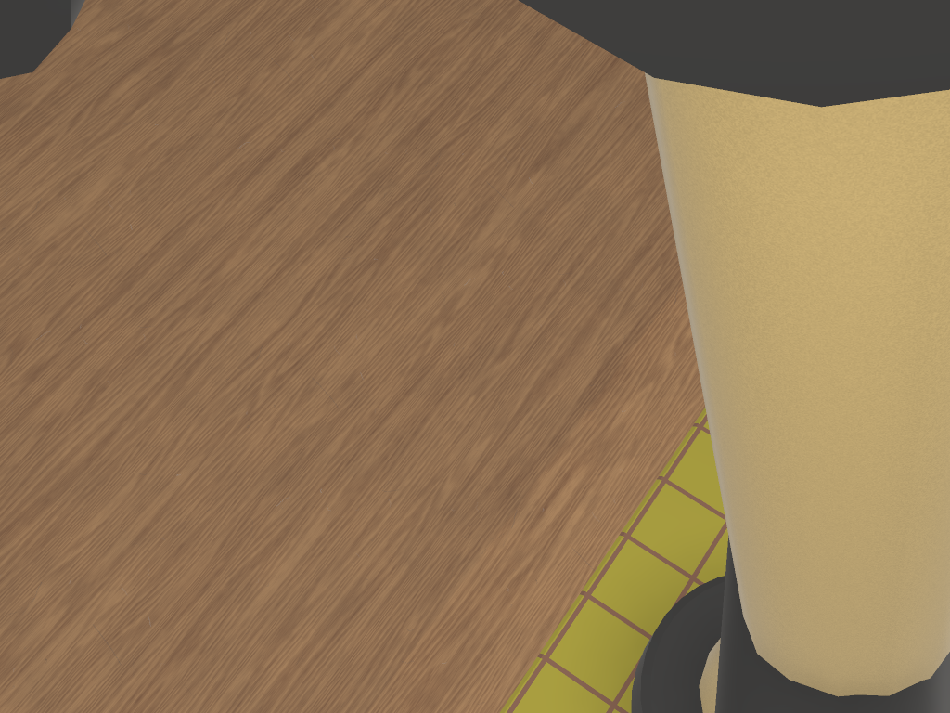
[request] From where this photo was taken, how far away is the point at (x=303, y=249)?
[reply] 5.1 feet
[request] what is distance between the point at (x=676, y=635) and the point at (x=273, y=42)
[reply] 4.5 feet
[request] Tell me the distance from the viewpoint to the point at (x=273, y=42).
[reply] 5.7 feet
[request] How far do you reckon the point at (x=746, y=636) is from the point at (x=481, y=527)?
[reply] 3.1 feet
